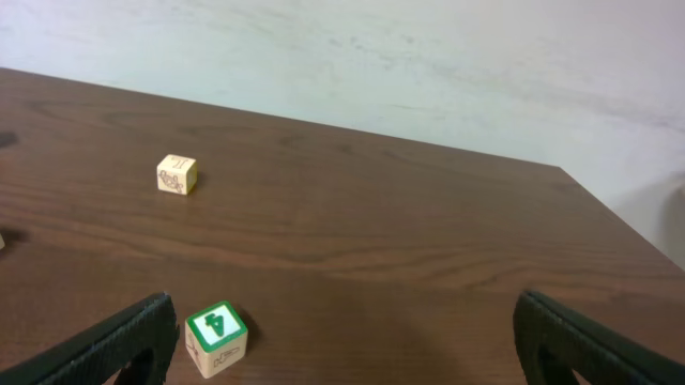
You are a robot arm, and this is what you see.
Question: What depth would a depth sensor at the camera report for the spot at pixel (587, 21)? Round it.
Answer: Maybe 0.56 m.

Question: Between the spot at pixel (257, 19) and the spot at pixel (325, 257), which is further from where the shot was taken?
Answer: That would be the spot at pixel (257, 19).

Question: Tell me if the spot at pixel (188, 266) is beyond 0.5 m from the camera.
Answer: nope

Question: In the actual world, the spot at pixel (411, 261) is how far from the spot at pixel (257, 19)? Round it.
Answer: My estimate is 0.43 m.

Question: In terms of depth, which comes first from the camera: the spot at pixel (411, 261) or the spot at pixel (593, 256)?
Answer: It's the spot at pixel (411, 261).

